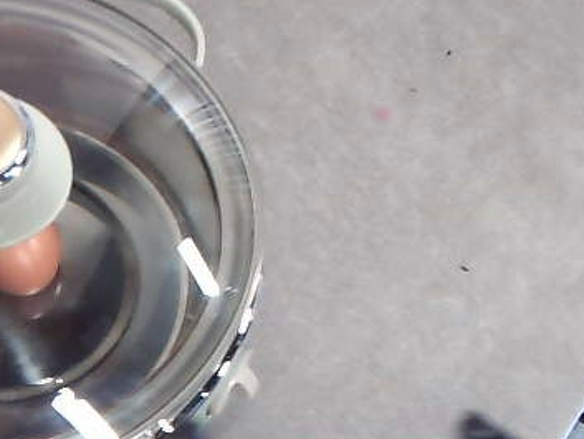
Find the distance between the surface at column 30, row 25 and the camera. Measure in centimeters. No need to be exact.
39 cm
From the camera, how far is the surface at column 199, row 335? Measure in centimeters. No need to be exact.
34 cm
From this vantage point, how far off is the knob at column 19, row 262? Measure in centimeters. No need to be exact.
39 cm
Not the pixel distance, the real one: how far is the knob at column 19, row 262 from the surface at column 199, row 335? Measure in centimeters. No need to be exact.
12 cm
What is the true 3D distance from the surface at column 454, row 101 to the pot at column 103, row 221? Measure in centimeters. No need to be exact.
29 cm
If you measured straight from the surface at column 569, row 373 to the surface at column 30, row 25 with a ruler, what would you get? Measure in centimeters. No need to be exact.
41 cm
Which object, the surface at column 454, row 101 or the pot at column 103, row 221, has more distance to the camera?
the surface at column 454, row 101
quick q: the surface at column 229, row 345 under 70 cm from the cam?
yes
